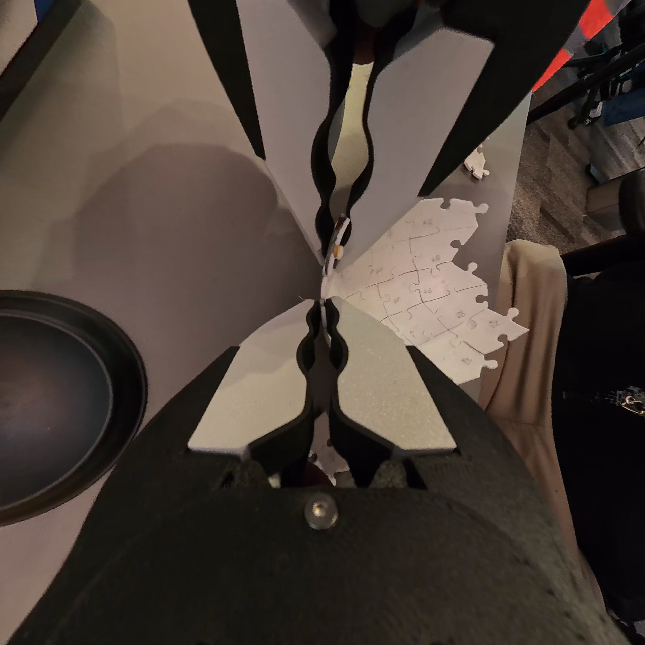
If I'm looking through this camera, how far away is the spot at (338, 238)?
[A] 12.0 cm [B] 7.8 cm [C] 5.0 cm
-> [A] 12.0 cm
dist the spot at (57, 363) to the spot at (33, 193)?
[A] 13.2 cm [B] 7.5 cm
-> [B] 7.5 cm
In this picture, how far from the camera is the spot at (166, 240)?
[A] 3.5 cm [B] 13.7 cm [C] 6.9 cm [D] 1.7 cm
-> [B] 13.7 cm
